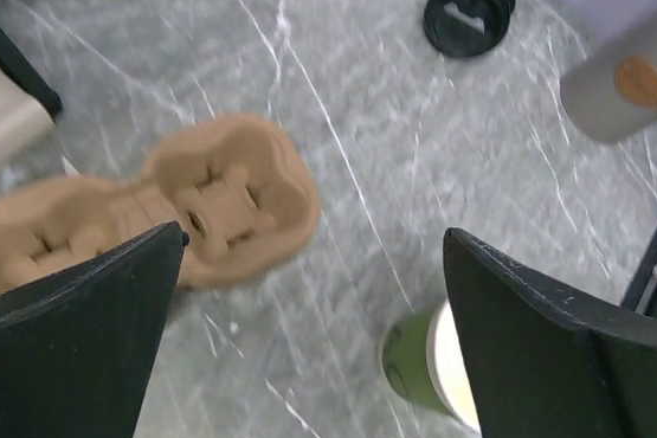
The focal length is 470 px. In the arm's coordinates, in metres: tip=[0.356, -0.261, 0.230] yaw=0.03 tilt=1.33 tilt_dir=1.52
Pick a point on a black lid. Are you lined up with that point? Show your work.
Black lid: at (468, 10)
Spot straight below the gripper: (225, 324)
Offset right in the picture: about 0.220 m
Offset up in the picture: about 0.340 m
Picture right, in the arm's axes = (cos(yaw), sin(yaw)) = (cos(0.03), sin(0.03)) = (1.000, 0.030)
Picture up, in the arm's axes = (-sin(yaw), cos(yaw)) = (-0.030, 1.000)
Move = offset right * picture right + offset up * picture up = 0.220 * (1.000, 0.030) + 0.340 * (-0.030, 1.000) = (0.210, 0.347) m
Goal = tip + move = (0.356, -0.261) + (0.210, 0.347) = (0.566, 0.086) m
Length of the move = sqrt(0.210^2 + 0.347^2) = 0.406 m
Lined up (within 0.02 m)? 0.406 >= 0.02, so no
